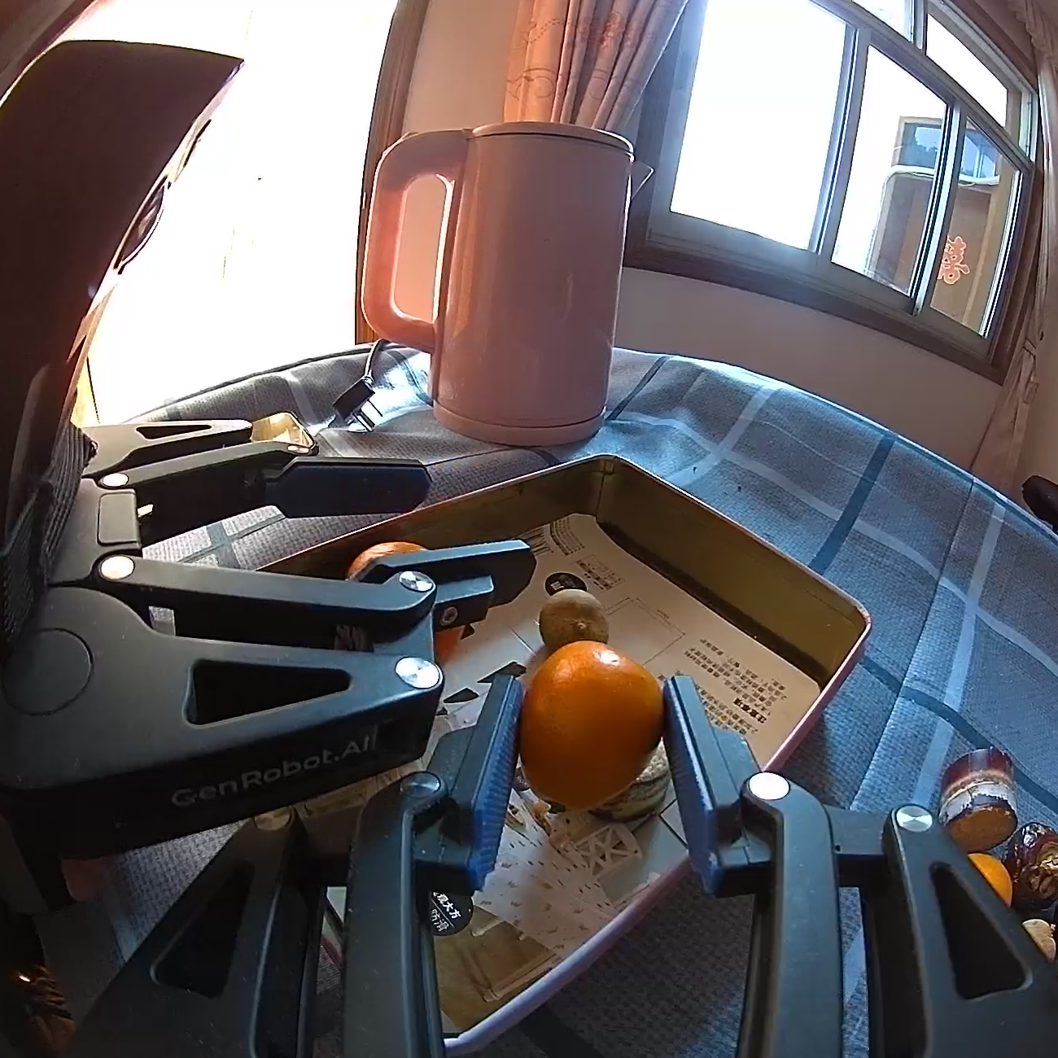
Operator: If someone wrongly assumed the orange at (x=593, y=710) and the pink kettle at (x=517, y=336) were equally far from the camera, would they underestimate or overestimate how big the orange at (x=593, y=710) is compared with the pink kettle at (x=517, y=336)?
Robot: Overestimate
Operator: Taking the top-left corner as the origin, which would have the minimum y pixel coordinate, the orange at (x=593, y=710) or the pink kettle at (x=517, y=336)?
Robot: The pink kettle
